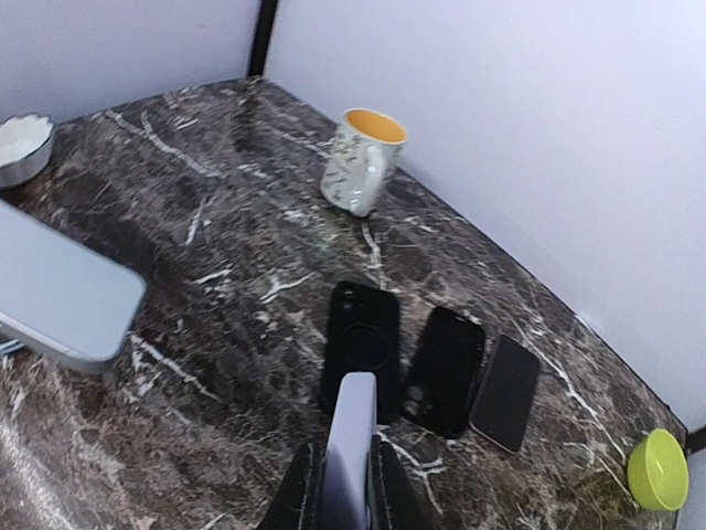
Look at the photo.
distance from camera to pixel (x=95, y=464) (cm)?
about 22.6 centimetres
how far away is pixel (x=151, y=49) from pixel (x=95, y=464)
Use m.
about 0.675 metres
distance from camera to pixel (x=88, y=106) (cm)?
about 53.9 centimetres
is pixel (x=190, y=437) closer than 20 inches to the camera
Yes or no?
yes
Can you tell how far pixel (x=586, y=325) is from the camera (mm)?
about 512 millimetres
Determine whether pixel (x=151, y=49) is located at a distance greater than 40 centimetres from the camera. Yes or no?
yes
